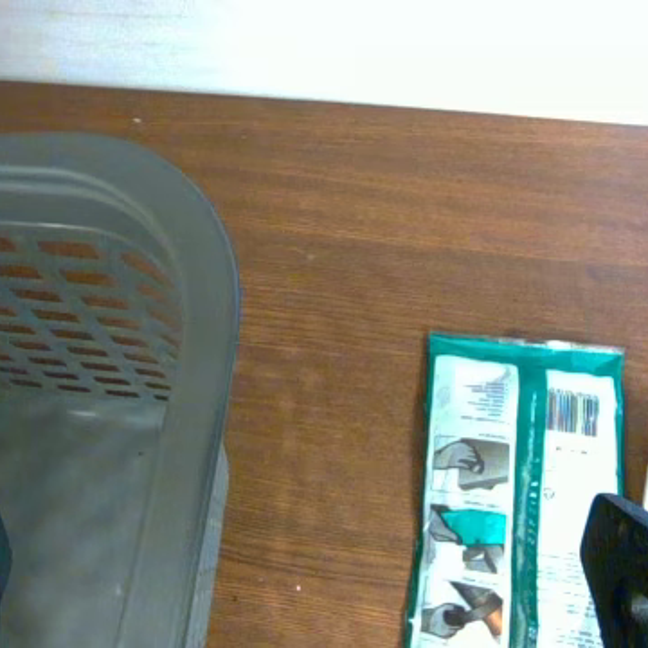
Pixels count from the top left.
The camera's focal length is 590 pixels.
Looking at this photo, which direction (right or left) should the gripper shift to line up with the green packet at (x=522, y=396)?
Right.
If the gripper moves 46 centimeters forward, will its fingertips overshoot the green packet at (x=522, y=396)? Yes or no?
Yes.
